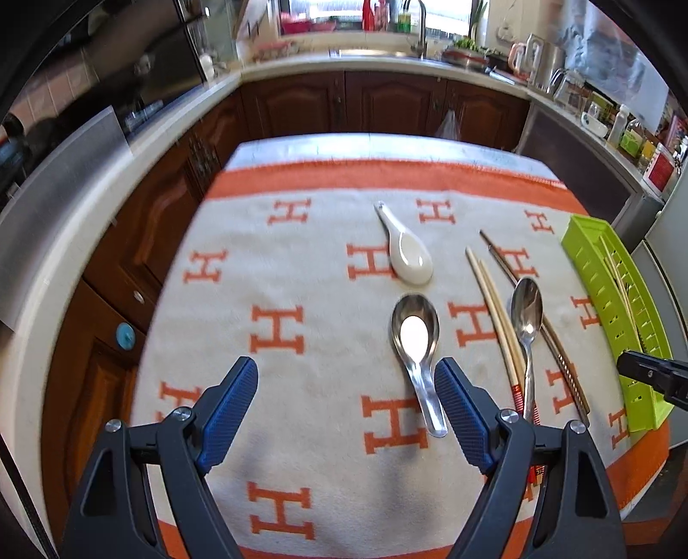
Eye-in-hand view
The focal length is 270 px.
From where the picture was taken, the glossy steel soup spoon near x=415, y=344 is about 20.0 cm away.
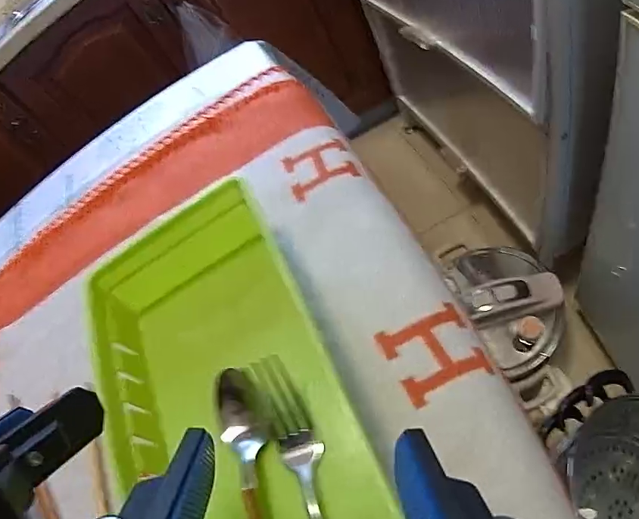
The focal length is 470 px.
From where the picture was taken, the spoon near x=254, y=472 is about 20.4 cm away.
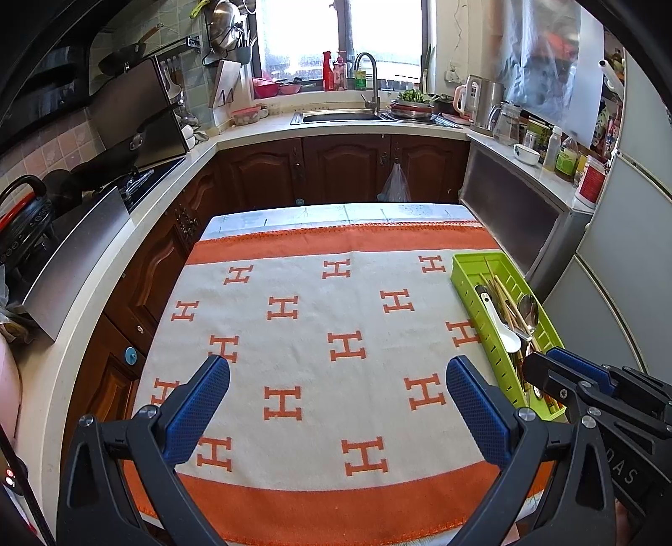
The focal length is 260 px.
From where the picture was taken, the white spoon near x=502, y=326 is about 31.9 cm away.
